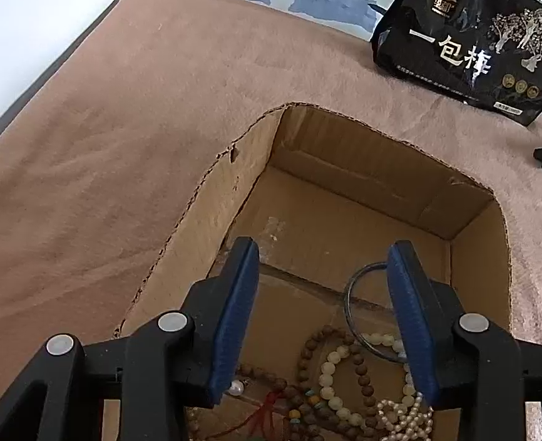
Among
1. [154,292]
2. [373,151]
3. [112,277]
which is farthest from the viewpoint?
[373,151]

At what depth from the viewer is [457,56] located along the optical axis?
0.356m

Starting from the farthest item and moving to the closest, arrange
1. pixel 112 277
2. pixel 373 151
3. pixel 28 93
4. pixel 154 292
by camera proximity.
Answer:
1. pixel 28 93
2. pixel 373 151
3. pixel 112 277
4. pixel 154 292

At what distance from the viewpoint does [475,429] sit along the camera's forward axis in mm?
50

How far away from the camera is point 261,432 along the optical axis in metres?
0.179

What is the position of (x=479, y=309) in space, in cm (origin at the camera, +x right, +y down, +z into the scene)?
(12.4, 5.9, 20.7)

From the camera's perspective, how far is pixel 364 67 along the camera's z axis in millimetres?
391

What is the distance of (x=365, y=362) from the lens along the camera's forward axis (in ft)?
0.694

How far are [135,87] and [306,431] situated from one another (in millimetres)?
285

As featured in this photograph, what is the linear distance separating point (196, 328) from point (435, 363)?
51mm

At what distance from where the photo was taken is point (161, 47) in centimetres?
33.4

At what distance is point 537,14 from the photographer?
31.0cm

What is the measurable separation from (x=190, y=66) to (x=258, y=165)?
14.2 cm

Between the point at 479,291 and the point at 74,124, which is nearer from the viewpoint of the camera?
the point at 479,291

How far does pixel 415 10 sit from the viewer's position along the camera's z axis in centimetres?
33.3

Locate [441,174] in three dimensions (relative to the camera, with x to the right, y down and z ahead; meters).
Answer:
(0.114, -0.028, 0.239)

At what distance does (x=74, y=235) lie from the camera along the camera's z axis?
0.221m

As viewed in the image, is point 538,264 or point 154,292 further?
point 538,264

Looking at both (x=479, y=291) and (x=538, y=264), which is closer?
(x=479, y=291)

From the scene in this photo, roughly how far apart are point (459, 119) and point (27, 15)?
1.453 ft

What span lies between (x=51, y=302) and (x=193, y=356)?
0.539 ft

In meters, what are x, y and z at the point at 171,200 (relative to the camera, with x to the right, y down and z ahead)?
(-0.067, -0.012, 0.252)

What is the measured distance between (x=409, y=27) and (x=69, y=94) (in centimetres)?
33.6
